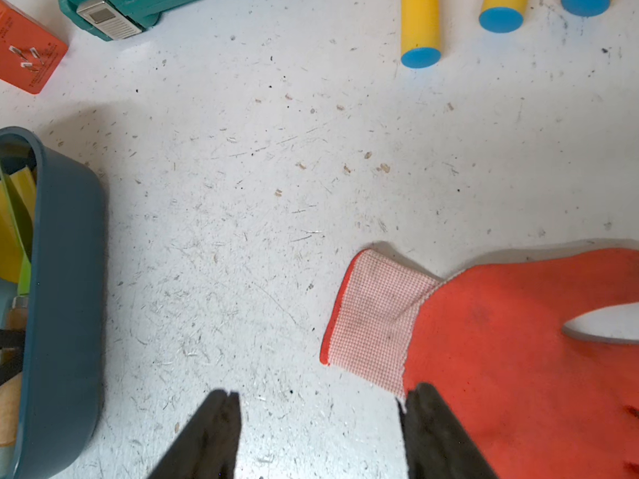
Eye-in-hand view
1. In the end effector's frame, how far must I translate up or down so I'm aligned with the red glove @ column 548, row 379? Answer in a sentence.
It's 6.3 cm down.
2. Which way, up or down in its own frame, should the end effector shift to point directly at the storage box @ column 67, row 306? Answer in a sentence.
You'd move down.
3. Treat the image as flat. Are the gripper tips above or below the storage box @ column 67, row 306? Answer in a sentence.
In the image, the gripper tips are below the storage box @ column 67, row 306.
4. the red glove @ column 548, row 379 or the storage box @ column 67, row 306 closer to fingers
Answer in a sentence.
It's the red glove.
